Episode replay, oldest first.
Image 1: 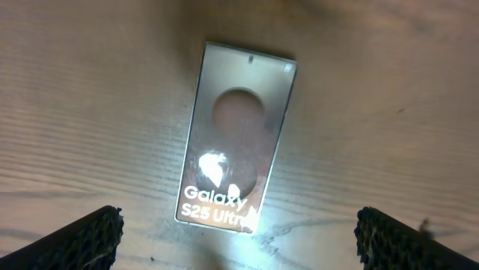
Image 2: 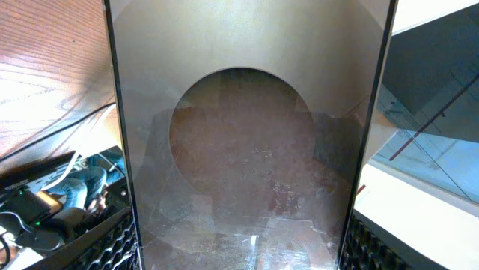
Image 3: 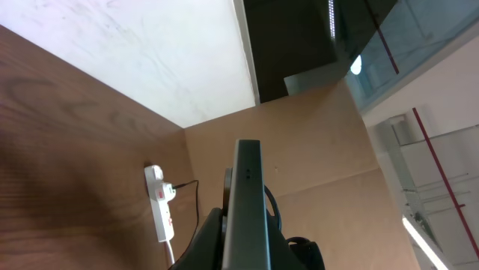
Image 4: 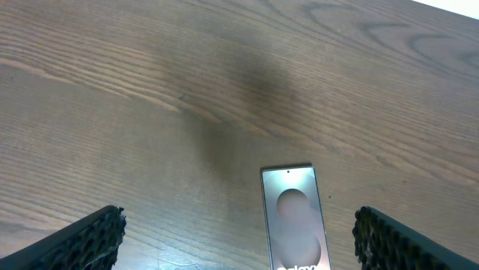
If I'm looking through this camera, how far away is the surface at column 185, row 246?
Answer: The depth is 30.4 cm.
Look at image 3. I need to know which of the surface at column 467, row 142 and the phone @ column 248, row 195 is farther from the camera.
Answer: I'd go with the surface at column 467, row 142.
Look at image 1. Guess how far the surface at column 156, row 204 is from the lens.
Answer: Depth: 23.0 cm.
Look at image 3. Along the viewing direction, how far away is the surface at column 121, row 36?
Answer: The depth is 47.2 cm.
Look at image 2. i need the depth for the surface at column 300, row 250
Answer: Around 9.4 cm.
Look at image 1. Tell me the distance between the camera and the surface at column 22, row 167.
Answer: Around 21.6 cm.
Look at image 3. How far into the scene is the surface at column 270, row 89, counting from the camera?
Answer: 98.7 cm, roughly.
